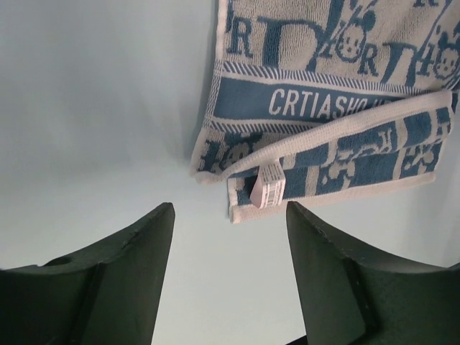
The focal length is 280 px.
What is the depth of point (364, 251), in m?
0.08
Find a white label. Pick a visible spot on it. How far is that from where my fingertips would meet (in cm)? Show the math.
Where the fingertips would meet: at (225, 205), depth ≈ 14.9 cm
White label: at (269, 183), depth ≈ 19.2 cm
Ahead = object depth - fingertip depth = 19.2 - 14.9 = 4.3 cm
Right of the fingertips ≈ 2.9 cm
Down from the fingertips ≈ -1.0 cm
Straight-line distance = √(ahead² + right² + down²) = √(4.3² + 2.9² + (-1.0)²) = 5.3 cm
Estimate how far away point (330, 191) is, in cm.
24.4
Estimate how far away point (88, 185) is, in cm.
17.3
